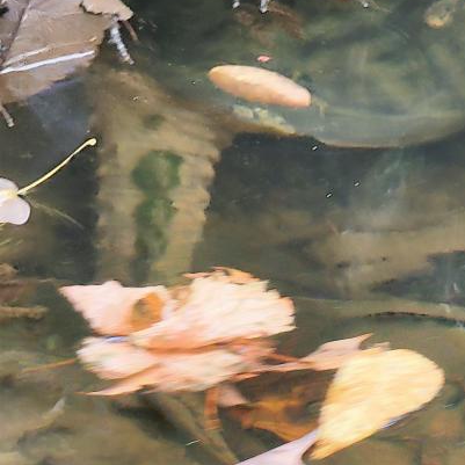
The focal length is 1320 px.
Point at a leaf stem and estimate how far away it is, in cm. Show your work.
Location: (57, 167)
Endpoints: (17, 194), (95, 139)
Span in pixels = sqrt((95 - 17)^2 + (194 - 139)^2) = 95 px
Physical span ≈ 5.2 cm
Distance = focal length * physical span / span in pixels = 1320 * 5.2 / 95 = 72.3 cm
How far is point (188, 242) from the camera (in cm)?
67.9
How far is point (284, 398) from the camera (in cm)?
61.0
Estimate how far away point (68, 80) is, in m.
0.770
